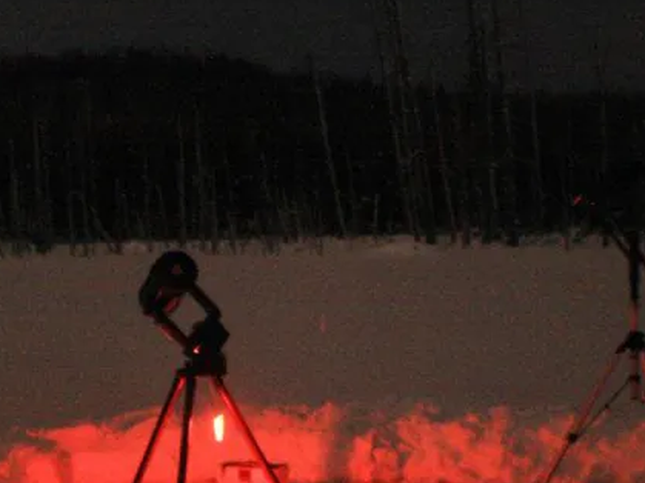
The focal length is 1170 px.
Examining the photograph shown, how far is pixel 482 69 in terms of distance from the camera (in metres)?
14.9

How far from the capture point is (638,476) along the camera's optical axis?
629 centimetres

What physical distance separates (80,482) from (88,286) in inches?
304

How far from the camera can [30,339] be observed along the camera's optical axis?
485 inches

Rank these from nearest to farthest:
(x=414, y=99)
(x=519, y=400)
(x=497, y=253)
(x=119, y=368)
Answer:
(x=519, y=400)
(x=119, y=368)
(x=497, y=253)
(x=414, y=99)

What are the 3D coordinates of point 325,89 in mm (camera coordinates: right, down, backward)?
(85, -4110, -31680)

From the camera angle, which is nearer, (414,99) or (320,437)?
(320,437)

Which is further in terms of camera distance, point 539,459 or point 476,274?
point 476,274

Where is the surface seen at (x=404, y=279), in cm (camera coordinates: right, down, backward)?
(89, 41, -1265)

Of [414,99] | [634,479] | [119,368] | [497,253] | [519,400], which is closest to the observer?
[634,479]

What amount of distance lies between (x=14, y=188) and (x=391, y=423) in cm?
1524

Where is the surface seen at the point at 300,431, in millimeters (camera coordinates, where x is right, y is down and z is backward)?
(-126, 1118, -6853)

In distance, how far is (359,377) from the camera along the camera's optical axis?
10135 millimetres

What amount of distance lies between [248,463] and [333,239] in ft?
38.7

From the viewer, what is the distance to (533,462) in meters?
6.47

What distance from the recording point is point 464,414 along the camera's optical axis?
694cm

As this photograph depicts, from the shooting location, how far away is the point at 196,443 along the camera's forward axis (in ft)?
22.6

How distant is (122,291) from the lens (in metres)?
13.9

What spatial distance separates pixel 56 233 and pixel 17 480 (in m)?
19.7

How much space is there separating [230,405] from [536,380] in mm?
4381

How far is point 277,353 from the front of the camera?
11218 mm

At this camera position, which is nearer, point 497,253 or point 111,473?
point 111,473

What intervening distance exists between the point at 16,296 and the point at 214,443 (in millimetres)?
7806
